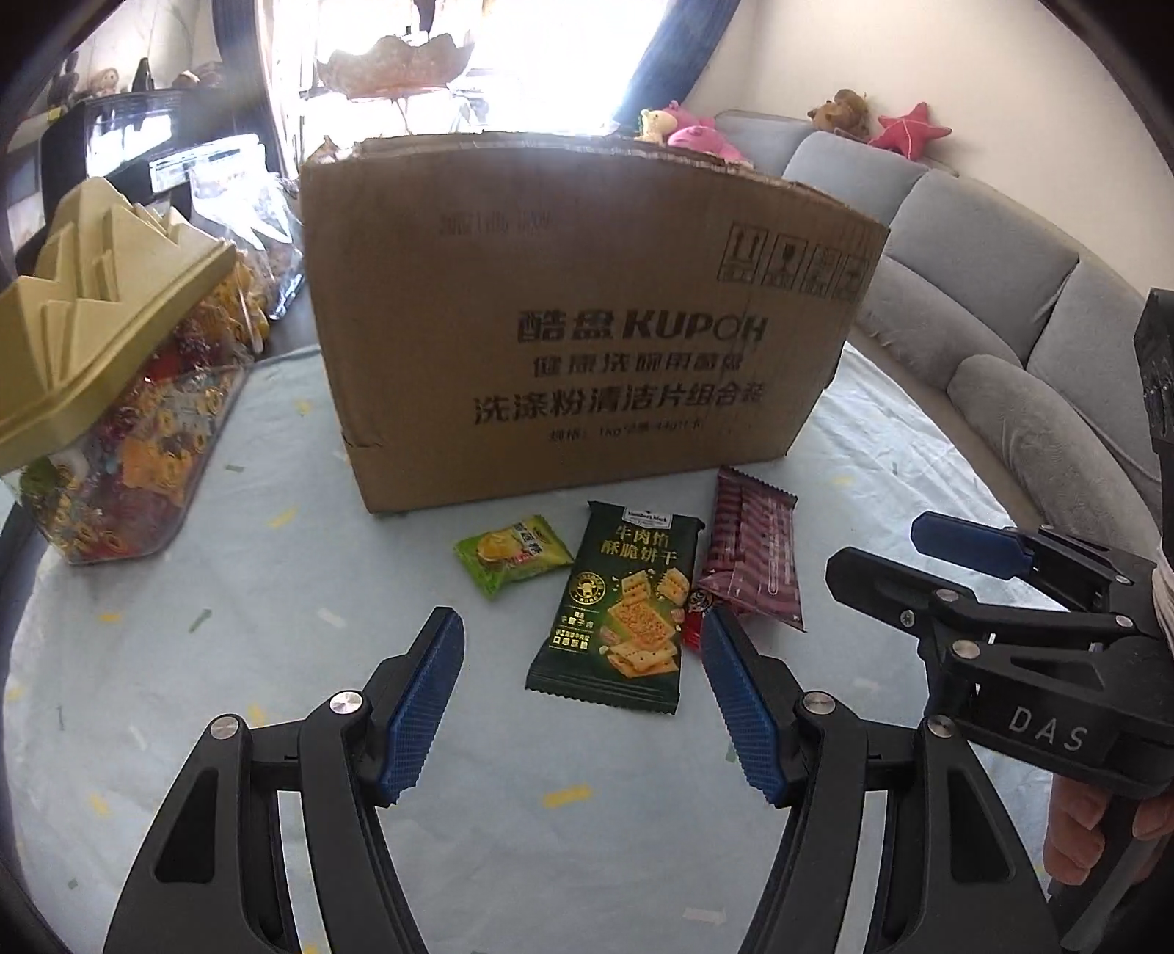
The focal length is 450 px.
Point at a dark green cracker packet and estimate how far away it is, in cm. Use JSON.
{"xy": [624, 610], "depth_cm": 16.1}
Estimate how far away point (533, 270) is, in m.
0.127
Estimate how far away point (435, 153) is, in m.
0.090
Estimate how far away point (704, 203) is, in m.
0.121
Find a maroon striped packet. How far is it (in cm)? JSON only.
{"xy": [756, 562], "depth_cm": 17.3}
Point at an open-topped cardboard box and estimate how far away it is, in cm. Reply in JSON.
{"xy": [588, 323], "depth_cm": 14.8}
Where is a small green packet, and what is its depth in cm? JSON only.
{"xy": [514, 556], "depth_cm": 17.0}
